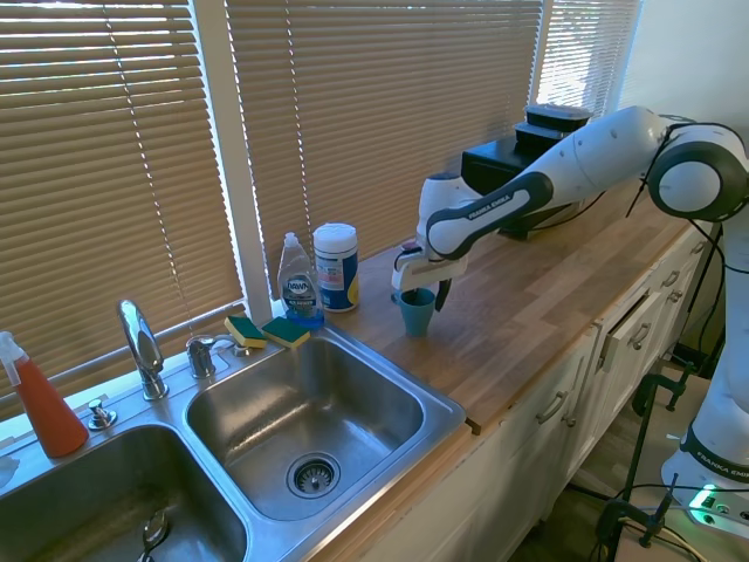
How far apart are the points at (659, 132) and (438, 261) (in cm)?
48.6
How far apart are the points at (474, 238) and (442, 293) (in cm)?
30.5
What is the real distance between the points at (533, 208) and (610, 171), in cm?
12.5
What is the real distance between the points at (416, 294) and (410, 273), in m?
0.072
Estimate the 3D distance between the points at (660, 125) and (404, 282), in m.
0.549
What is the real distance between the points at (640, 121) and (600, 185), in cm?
10.7
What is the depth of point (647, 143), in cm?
68.5
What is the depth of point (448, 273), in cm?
110.4
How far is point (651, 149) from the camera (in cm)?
68.9
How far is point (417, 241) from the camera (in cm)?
103.7
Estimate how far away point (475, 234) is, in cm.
84.8
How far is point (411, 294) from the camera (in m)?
1.081
